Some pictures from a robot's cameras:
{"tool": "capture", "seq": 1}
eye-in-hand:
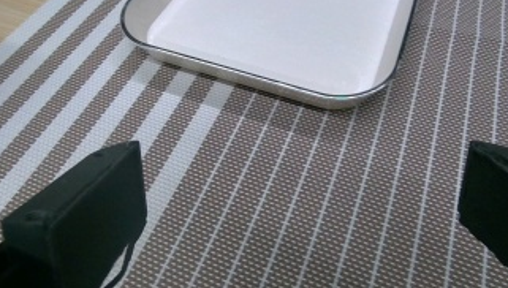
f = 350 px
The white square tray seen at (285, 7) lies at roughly 8 in from the camera.
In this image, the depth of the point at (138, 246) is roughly 6 in.
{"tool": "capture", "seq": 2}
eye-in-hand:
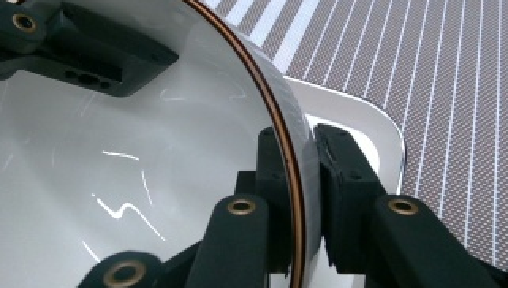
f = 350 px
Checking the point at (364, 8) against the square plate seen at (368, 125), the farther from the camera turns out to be the point at (364, 8).
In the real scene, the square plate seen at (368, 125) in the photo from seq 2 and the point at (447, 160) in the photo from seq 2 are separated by 2 in, point to point.
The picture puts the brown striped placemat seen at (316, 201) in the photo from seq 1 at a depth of 6 in.
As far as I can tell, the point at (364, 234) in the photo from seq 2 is 3 in from the camera.
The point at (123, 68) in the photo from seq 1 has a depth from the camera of 8 in.
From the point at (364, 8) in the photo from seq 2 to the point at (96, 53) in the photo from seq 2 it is 8 in.
